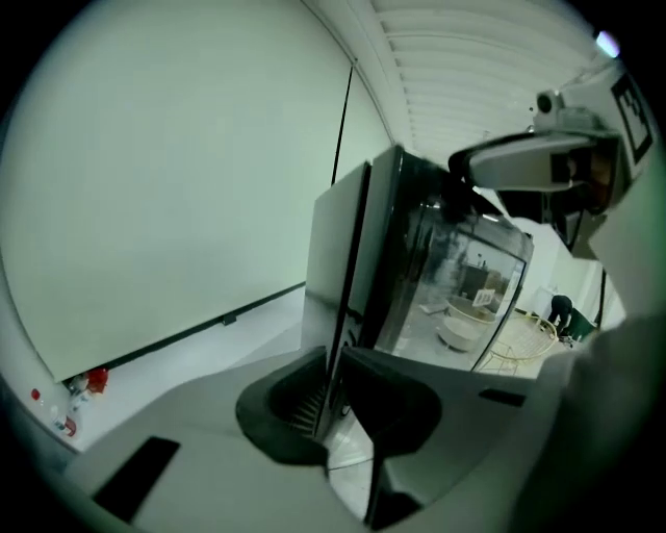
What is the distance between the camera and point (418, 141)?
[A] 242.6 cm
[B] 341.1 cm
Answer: A
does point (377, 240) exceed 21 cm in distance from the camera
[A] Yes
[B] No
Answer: B
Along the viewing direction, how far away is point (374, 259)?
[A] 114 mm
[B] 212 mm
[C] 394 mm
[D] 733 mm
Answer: A
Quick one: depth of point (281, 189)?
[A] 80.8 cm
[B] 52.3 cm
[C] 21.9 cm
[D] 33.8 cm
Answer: A
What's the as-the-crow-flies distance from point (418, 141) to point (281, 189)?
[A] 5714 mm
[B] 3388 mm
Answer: B
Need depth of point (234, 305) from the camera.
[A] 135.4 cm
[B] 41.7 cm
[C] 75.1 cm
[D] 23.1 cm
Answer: C
